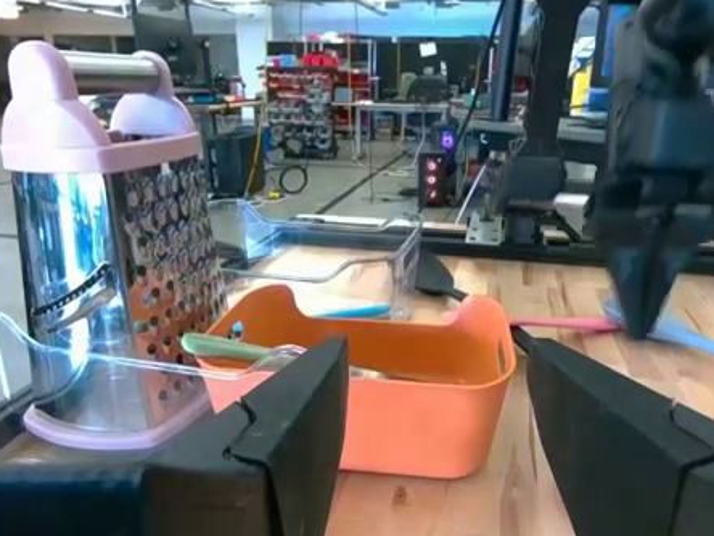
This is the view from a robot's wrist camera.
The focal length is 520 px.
From where the picture was taken, the spot at pixel x=201, y=264 is about thirty-nine centimetres away.
From where the picture was taken, the spot at pixel x=372, y=76 is about four hundred twenty-three centimetres away.
The camera sees the spot at pixel x=412, y=343 at a depth of thirty-nine centimetres.
Looking at the spot at pixel x=471, y=411 and the spot at pixel x=142, y=440, the camera sits closer to the spot at pixel x=471, y=411.
Going straight from the spot at pixel x=201, y=264 to the spot at pixel x=372, y=76 covers four hundred fifteen centimetres.
The scene depth at the spot at pixel x=452, y=485 is twenty-seven centimetres.
From the viewpoint of this photo, the spot at pixel x=131, y=127 is thirty-seven centimetres away.
Straight-line distance, the spot at pixel x=412, y=343 to the spot at pixel x=142, y=440: nineteen centimetres.
